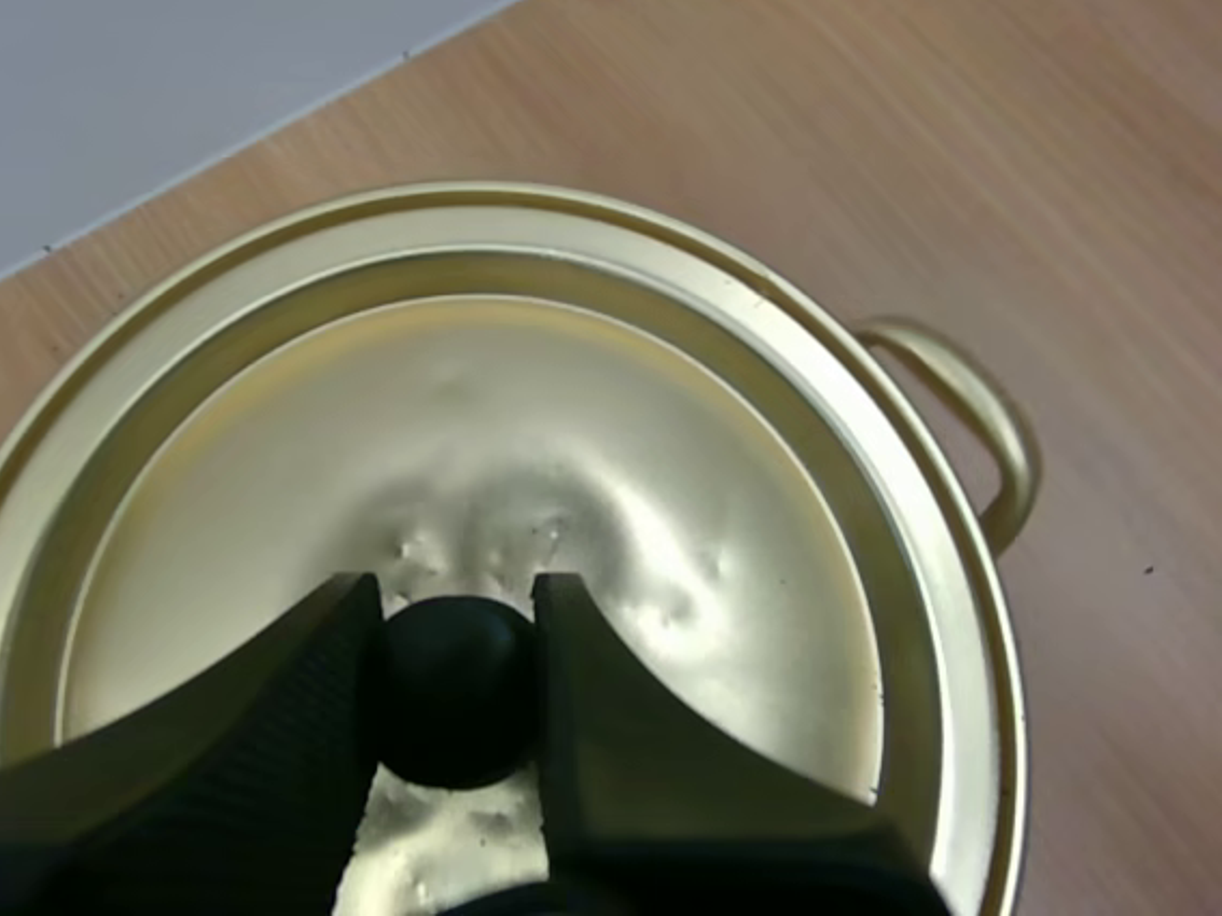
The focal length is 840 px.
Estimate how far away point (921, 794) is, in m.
0.14
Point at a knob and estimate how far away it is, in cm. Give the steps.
Pixel: (457, 692)
Opposite edges: (454, 595), (454, 787)
Span in the image = 787 - 595 = 192 px
Physical span ≈ 2.5 cm
Distance = focal length × physical span / span in the image = 840 × 2.5 / 192 = 10.9 cm
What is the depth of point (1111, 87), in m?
0.28
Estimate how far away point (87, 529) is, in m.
0.15
